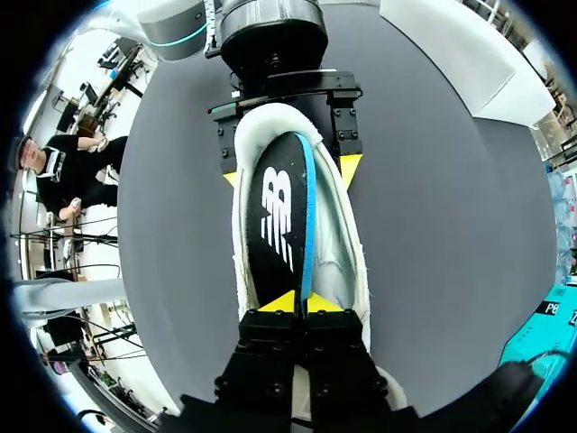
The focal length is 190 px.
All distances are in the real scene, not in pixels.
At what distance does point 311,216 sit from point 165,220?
0.242 metres

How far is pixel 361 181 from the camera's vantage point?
0.628 ft

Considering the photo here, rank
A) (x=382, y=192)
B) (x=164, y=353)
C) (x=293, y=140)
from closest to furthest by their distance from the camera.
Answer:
(x=293, y=140) → (x=382, y=192) → (x=164, y=353)

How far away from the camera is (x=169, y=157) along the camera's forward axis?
9.31 inches

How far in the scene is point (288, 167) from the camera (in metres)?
0.098

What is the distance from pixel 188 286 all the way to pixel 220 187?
0.138 metres

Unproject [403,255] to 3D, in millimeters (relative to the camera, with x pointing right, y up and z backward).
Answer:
(107, -36, -178)

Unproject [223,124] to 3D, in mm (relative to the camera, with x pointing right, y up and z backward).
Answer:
(-69, 85, -141)

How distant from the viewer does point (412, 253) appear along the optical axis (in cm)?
17.6

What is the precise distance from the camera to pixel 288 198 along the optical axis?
10.0cm

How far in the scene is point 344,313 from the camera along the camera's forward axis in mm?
83

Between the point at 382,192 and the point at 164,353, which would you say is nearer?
the point at 382,192

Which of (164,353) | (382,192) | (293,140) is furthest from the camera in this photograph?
(164,353)

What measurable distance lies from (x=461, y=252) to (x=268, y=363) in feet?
0.761

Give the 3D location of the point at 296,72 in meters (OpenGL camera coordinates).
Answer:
(-0.005, 0.119, -0.116)

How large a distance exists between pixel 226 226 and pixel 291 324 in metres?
0.161

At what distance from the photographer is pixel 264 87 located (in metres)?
0.131

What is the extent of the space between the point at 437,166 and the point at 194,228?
31.4cm

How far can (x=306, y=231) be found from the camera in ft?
0.308

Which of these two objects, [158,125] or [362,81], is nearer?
[362,81]

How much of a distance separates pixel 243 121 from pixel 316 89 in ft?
0.243

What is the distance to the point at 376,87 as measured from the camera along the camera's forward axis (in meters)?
0.200

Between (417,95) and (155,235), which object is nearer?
(417,95)
